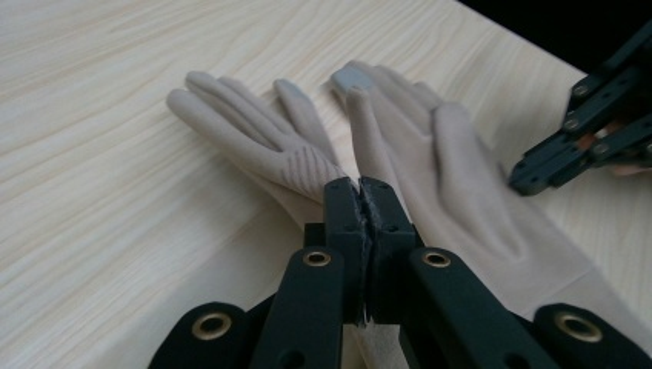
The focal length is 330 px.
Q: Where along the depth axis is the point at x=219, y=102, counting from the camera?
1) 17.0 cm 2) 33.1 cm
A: 1)
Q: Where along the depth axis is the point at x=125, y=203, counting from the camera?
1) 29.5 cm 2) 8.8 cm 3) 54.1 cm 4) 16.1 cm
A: 4)
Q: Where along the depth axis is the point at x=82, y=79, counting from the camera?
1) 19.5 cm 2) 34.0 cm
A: 1)
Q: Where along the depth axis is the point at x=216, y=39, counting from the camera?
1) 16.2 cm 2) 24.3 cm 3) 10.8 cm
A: 2)
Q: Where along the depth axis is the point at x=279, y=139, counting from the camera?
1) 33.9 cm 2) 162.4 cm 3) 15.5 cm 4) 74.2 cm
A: 3)
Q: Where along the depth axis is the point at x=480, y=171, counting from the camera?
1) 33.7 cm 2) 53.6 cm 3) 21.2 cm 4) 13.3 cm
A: 3)
